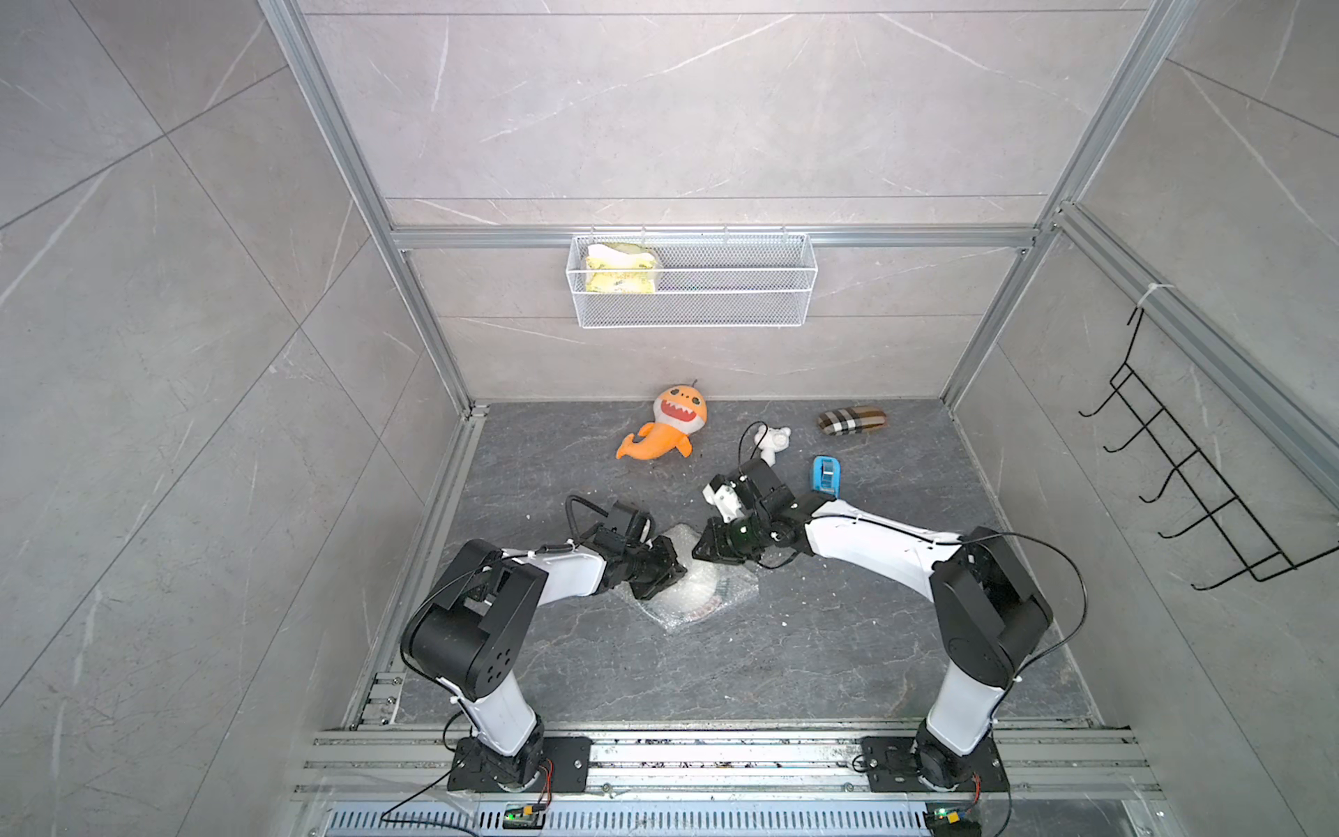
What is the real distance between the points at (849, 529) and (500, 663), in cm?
40.3
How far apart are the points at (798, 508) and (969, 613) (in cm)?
23.9
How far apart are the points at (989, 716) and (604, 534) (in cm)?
52.9
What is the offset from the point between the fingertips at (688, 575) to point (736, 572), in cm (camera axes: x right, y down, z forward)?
8.5, -0.6, -0.9
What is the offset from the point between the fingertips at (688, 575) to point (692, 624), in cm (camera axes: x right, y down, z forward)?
0.6, 6.9, -6.0
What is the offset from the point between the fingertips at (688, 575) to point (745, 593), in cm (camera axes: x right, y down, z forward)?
10.1, 2.7, -2.6
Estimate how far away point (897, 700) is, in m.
0.811
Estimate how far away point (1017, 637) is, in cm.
48.3
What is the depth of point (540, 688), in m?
0.823
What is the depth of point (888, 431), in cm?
117.3
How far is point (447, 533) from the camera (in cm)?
102.8
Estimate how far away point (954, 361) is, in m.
1.181
